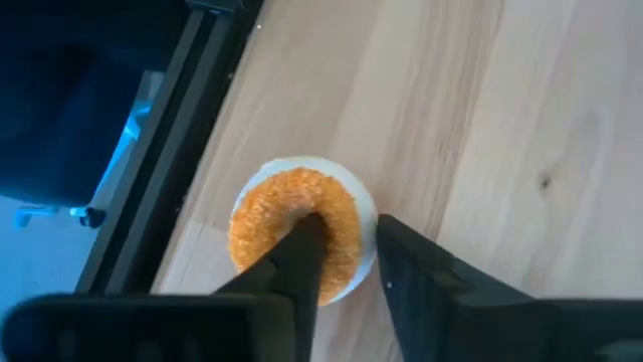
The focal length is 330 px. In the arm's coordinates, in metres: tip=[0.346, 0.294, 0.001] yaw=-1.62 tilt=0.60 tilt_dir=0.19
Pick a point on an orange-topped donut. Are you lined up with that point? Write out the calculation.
Orange-topped donut: pixel (263, 213)
Where the gripper would land if it went straight down: (352, 236)
Error right in the image ~ -0.026 m
Error up in the image ~ 0.007 m
Image right, in the arm's axes = (cos(yaw), sin(yaw)) = (cos(-1.62), sin(-1.62)) = (-0.049, -0.999)
Image up, in the arm's axes = (-sin(yaw), cos(yaw)) = (0.999, -0.049)
Move = error right * image right + error up * image up = -0.026 * (-0.049, -0.999) + 0.007 * (0.999, -0.049) = (0.008, 0.026) m
New position = tip + move = (0.346, 0.294) + (0.008, 0.026) = (0.354, 0.320) m
Length of the move = sqrt(0.008**2 + 0.026**2) = 0.027 m
Lined up (within 0.02 m)? 0.027 >= 0.02, so no
